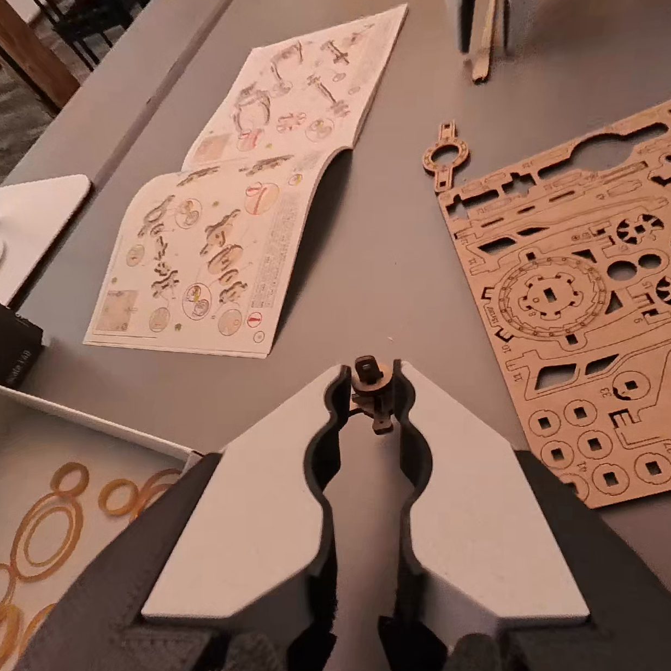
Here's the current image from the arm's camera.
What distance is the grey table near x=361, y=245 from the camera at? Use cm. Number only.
23.8
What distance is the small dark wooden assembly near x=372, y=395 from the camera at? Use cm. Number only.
14.6
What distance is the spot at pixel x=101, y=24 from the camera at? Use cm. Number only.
205.8
